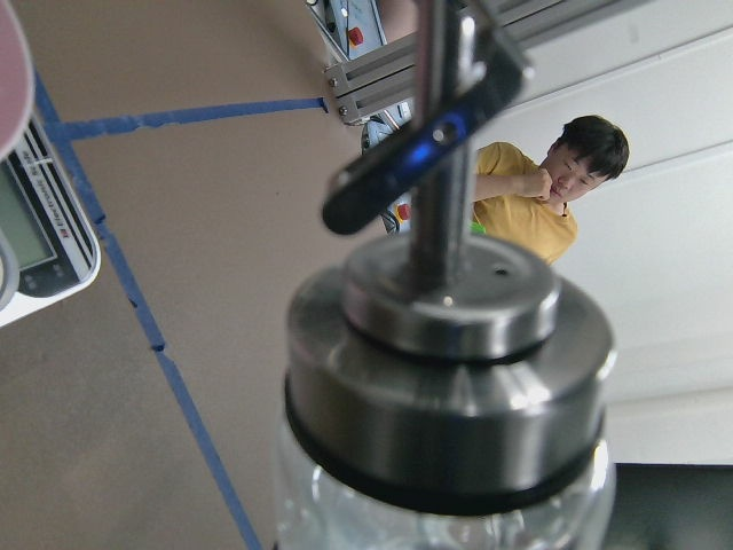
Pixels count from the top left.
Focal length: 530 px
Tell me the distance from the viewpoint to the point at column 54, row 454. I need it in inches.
~9.2 inches
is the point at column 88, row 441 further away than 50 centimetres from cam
no
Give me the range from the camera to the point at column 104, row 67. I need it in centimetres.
~31.4 centimetres
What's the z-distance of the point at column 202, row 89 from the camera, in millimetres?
~394 millimetres
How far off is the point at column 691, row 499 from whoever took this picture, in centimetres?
~75.7 centimetres
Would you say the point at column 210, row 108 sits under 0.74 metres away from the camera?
yes
